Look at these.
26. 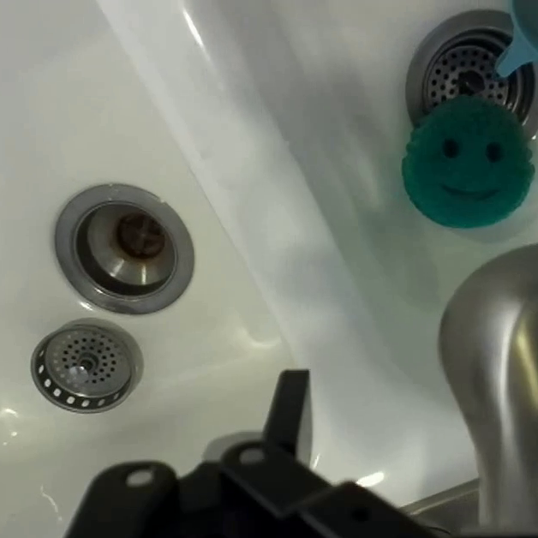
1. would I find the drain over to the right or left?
right
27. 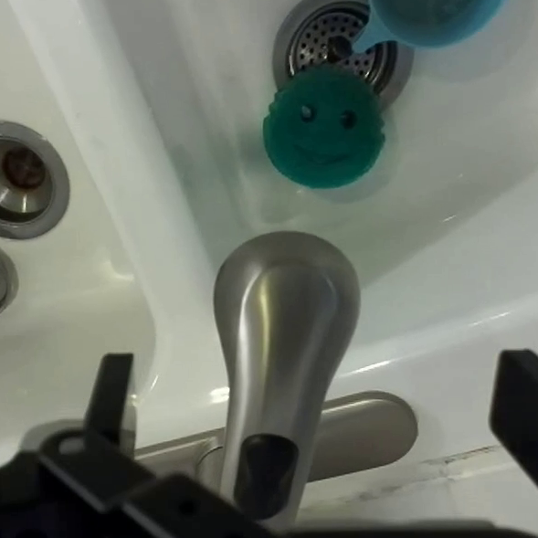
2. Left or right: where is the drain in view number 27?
left
